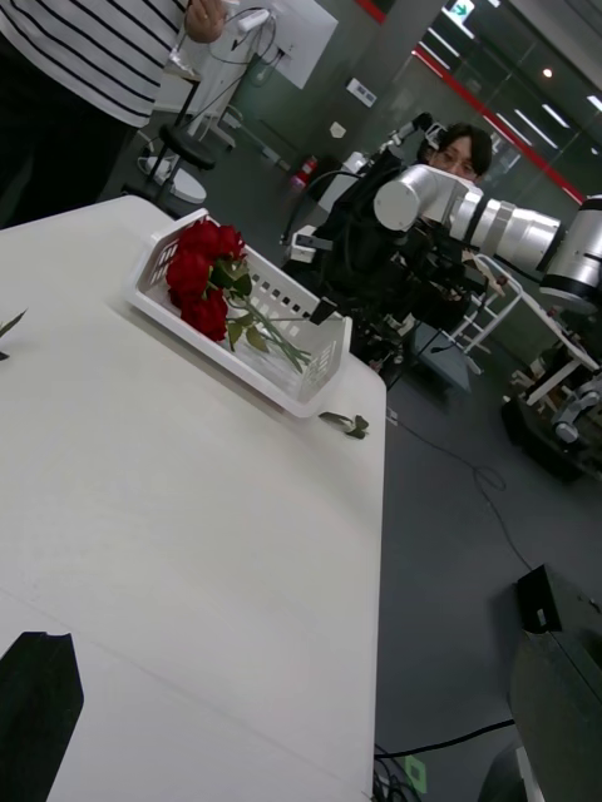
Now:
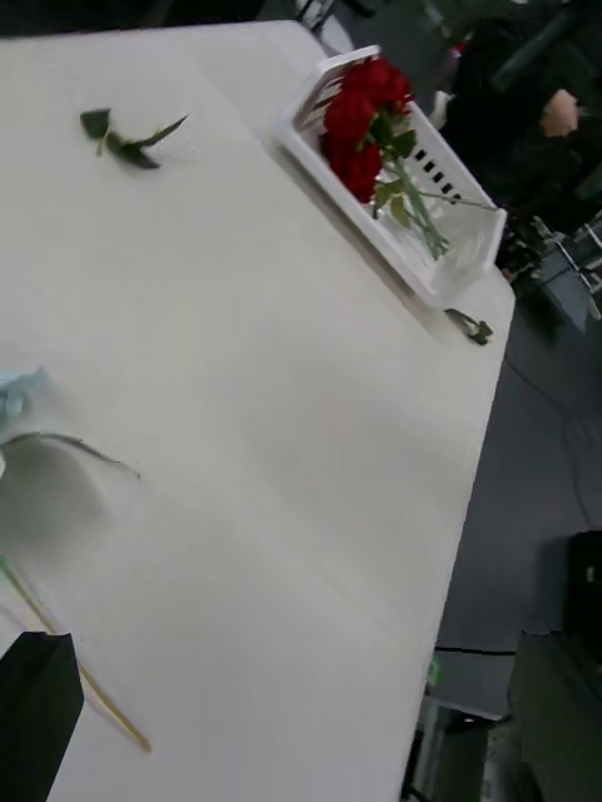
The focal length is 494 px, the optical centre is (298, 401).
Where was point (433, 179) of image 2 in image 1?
[283, 303]
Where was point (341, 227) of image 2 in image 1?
[203, 365]
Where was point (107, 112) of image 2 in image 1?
out of view
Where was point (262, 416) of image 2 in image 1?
[146, 574]
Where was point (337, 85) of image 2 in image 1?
[174, 247]
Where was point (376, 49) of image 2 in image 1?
[203, 213]
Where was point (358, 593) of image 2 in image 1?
[278, 732]
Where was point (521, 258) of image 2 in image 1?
[382, 349]
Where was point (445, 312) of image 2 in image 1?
[320, 417]
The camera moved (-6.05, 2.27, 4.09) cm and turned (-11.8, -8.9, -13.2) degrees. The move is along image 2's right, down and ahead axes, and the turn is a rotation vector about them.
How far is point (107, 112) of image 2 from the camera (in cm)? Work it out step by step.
Match in image 1: out of view, so can't triangulate
Depth by eye ≈ 51.7 cm
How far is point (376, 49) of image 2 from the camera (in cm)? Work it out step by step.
Match in image 1: (203, 213)
Lens distortion: too large to triangulate
Depth by eye ≈ 79.7 cm
